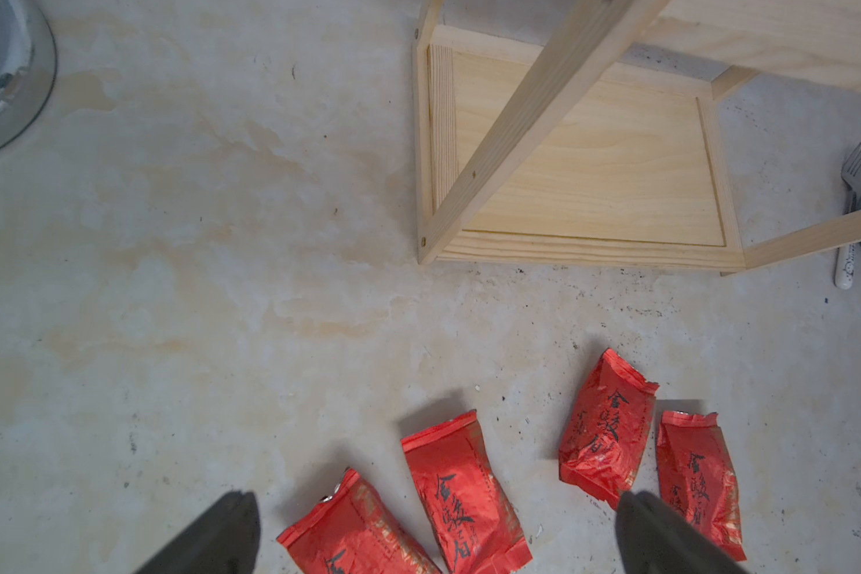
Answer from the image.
> Does dragging the red tea bag @ (604,439) leftward take it away from the middle of the image? Answer in JSON.
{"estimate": "no"}
> If the arm reached for the image centre instead of the red tea bag @ (604,439), which way would it be off from the red tea bag @ (604,439), left or right? Answer in JSON.
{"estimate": "left"}
